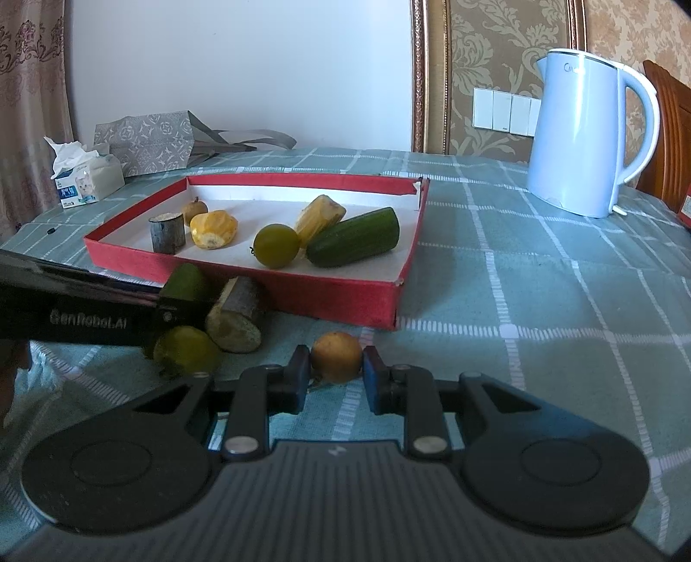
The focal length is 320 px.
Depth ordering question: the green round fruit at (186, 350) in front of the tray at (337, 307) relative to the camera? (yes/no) Yes.
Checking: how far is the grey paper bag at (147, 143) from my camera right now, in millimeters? 535 millimeters.
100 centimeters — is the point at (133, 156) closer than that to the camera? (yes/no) Yes.
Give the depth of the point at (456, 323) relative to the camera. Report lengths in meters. 0.196 meters.
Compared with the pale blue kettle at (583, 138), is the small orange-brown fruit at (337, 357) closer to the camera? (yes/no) Yes.
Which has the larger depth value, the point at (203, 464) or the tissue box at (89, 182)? The tissue box at (89, 182).
